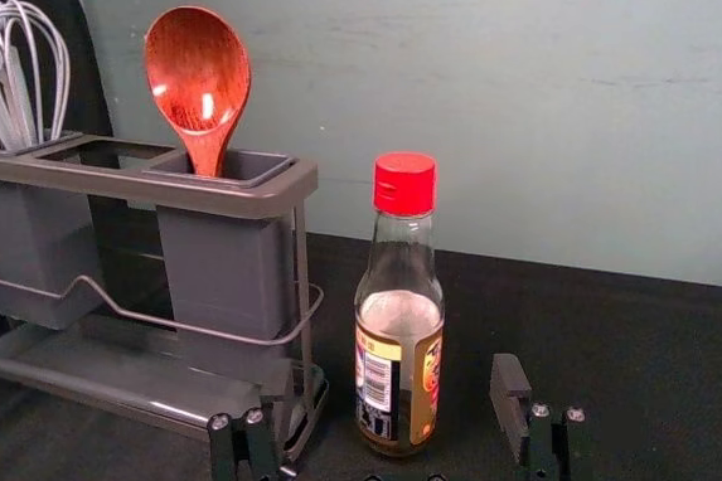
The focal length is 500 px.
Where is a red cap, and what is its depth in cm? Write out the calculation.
Position in the image: (405, 175)
Endpoints: (404, 152), (404, 215)
Size in pixels = 215 - 152 = 63 px
True size ~ 3.0 cm
Depth = focal length * true size / size in pixels = 500 * 3.0 / 63 = 23.8 cm
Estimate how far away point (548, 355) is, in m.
0.367
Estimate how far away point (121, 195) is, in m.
0.242
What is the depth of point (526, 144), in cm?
75.3
